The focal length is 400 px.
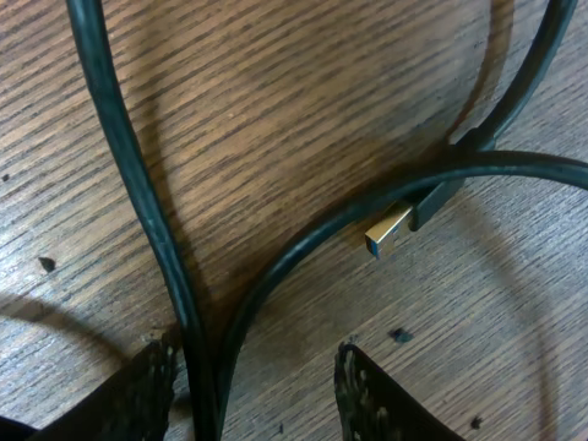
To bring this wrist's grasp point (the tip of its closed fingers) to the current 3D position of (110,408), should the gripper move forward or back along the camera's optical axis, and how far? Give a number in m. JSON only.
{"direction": "back", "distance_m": 0.036}

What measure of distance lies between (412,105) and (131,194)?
0.074 meters

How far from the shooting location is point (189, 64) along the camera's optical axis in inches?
3.50

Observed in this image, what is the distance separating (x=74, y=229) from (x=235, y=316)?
0.043 metres

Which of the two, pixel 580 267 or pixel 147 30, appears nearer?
pixel 147 30

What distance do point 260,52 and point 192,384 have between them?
0.082 meters

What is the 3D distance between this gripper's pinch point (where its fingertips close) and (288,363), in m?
0.015

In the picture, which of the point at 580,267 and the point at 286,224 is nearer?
the point at 286,224

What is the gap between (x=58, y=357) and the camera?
8.9 centimetres

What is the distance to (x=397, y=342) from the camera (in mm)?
116

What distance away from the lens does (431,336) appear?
119 millimetres

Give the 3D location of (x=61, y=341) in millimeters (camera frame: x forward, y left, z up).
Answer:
(89, 55, -29)

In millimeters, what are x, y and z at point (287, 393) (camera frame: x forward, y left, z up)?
(108, 2, -47)

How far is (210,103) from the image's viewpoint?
3.60 inches

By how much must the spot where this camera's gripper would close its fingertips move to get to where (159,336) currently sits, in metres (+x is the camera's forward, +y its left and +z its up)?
(0.001, 0.024, 0.005)

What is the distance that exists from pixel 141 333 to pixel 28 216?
0.038 meters

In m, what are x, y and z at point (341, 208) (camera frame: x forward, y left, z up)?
(0.102, -0.012, 0.003)

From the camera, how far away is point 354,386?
80mm

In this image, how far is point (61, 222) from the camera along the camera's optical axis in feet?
0.280

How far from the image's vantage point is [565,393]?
13.7cm

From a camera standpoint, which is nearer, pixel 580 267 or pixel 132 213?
pixel 132 213

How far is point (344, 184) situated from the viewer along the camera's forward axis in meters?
0.104

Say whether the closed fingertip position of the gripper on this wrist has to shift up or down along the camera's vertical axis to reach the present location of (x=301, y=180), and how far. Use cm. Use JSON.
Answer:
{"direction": "up", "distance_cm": 4.4}

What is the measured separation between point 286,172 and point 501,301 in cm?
7.8

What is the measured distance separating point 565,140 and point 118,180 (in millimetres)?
125
